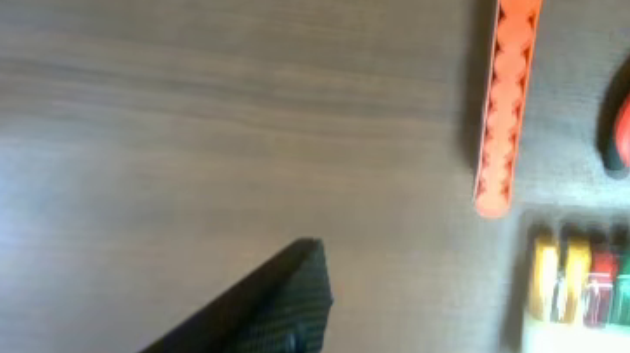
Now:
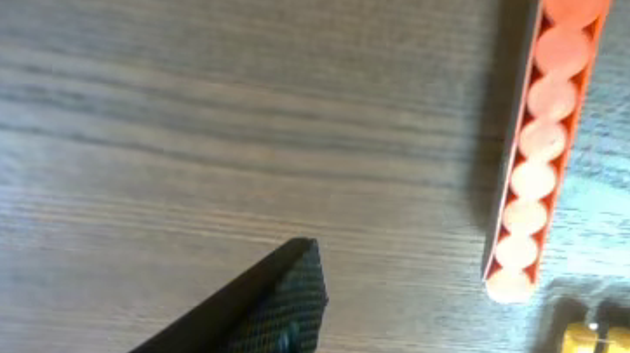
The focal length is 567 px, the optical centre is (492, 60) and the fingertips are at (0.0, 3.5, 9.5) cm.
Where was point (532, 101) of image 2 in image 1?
[497, 68]
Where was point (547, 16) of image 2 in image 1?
[502, 12]
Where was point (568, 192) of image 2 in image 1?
[531, 139]
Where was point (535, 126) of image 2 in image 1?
[500, 85]
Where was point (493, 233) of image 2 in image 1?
[478, 164]
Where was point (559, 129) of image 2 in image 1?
[516, 87]
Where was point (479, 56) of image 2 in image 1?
[463, 44]
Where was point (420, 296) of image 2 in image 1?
[430, 218]
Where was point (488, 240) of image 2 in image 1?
[475, 173]
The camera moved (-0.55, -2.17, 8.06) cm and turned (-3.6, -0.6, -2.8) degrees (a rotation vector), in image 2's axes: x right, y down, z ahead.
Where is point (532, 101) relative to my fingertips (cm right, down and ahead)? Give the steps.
Match in image 1: (497, 68)
Lens distortion: small
Corrected for the turn = (497, 68) rotated by (3.6, 0.6, 2.8) degrees = (503, 33)
Parallax in y = 33 - 101 = -68 px
Pixels from centre = 33 - 60 = -27 px
Depth = (focal length · move down - pixels from centre · move ahead) / parallax = (567 · (-2.17) - (-27) · 8.06) / (-68) = (-1230.39 - (-217.62)) / (-68) = -1012.77 / (-68) = 14.9 cm
Right of the camera = (x - centre x) · depth / focal length = (532 - 492) · 14.9 / 567 = 1.1 cm
Down from the camera = (y - centre y) · depth / focal length = (101 - 60) · 14.9 / 567 = 1.1 cm
Offset = (right, down, depth) - fingertips = (1.1, 1.1, 14.9) - (0.0, 3.5, 9.5) = (1.1, -2.4, 5.4) cm
If I closed now, would that point be between the fingertips? no
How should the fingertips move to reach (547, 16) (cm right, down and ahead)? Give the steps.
Match in image 1: (502, 12)
Lens distortion: small
Corrected for the turn = (502, 12) rotated by (3.6, 0.6, 2.8) degrees = (511, -23)
Parallax in y = -23 - 16 = -39 px
Pixels from centre = -23 - 60 = -83 px
Depth = (focal length · move down - pixels from centre · move ahead) / parallax = (567 · (-2.17) - (-83) · 8.06) / (-39) = (-1230.39 - (-668.98)) / (-39) = -561.41 / (-39) = 14.4 cm
Right of the camera = (x - centre x) · depth / focal length = (547 - 492) · 14.4 / 567 = 1.4 cm
Down from the camera = (y - centre y) · depth / focal length = (16 - 60) · 14.4 / 567 = -1.1 cm
Offset = (right, down, depth) - fingertips = (1.4, -1.1, 14.4) - (0.0, 3.5, 9.5) = (1.4, -4.6, 4.9) cm
If I closed now, would that point be between the fingertips? no
